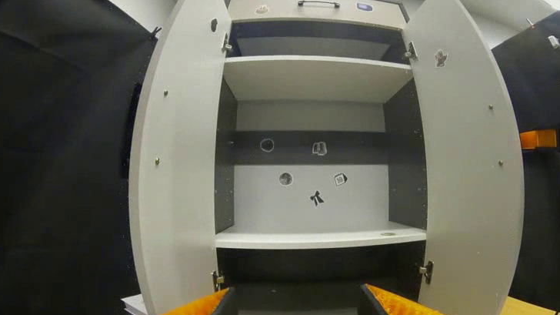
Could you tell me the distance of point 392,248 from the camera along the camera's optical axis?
62.1cm

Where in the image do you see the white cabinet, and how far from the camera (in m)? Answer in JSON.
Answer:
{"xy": [313, 155], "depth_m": 0.754}

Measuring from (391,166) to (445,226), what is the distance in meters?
0.349

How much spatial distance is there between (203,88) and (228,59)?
177 mm

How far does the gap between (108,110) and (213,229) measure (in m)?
0.813

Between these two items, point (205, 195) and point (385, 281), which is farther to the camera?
point (385, 281)

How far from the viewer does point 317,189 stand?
2.432ft

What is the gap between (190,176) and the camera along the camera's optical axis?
360mm

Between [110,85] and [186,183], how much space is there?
88.2 centimetres

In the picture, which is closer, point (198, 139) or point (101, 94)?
point (198, 139)

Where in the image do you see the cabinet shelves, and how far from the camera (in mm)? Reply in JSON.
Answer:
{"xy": [317, 238], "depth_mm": 483}

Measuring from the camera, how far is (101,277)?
649 millimetres

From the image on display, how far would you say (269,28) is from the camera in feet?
1.986

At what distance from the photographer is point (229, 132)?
2.262ft

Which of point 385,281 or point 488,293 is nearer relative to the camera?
point 488,293

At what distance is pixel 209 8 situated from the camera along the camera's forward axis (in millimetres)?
392

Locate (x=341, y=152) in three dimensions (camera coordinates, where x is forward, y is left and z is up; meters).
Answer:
(0.751, -0.193, 0.018)

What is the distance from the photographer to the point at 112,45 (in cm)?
80.5

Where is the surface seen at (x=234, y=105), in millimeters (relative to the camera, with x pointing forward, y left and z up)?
(737, 142, 185)
